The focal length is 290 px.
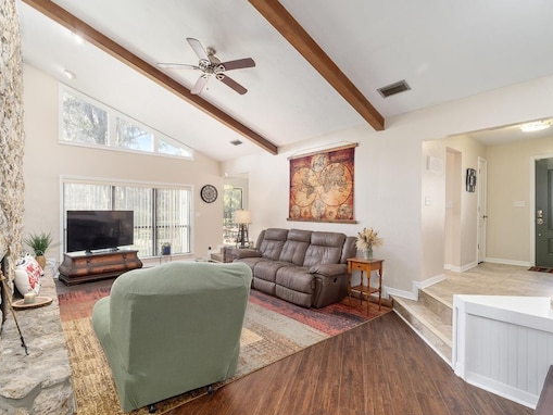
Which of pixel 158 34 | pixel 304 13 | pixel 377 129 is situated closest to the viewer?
pixel 304 13

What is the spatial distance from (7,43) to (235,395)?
10.9 ft

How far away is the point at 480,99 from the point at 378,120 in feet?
4.11

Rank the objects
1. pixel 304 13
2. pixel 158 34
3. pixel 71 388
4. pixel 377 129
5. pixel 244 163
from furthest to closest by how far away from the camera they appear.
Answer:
pixel 244 163 > pixel 377 129 > pixel 158 34 > pixel 304 13 > pixel 71 388

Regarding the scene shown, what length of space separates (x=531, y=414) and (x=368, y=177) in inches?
128

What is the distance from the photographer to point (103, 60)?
463cm

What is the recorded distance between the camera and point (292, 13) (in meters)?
2.97

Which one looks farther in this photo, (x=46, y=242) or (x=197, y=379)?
(x=46, y=242)

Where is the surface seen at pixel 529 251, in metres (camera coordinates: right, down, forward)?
(4.69, 0.82, 5.45)

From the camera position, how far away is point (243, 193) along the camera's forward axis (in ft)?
35.4

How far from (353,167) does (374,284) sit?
1.91 metres

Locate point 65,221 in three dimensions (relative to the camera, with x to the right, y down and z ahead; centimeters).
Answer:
(-415, 27, 551)

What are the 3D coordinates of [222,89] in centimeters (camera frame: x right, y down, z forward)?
(-89, -190, 466)

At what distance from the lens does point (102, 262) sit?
210 inches

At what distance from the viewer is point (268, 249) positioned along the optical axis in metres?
5.58

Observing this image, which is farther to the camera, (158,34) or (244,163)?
(244,163)

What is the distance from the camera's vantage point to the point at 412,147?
13.4 feet

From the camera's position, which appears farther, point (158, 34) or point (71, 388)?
point (158, 34)

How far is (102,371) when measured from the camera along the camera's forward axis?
7.62ft

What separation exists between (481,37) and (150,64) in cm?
429

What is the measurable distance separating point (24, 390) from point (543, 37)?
4735 mm

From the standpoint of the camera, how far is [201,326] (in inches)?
74.2

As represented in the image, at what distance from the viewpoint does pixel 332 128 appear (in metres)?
5.04
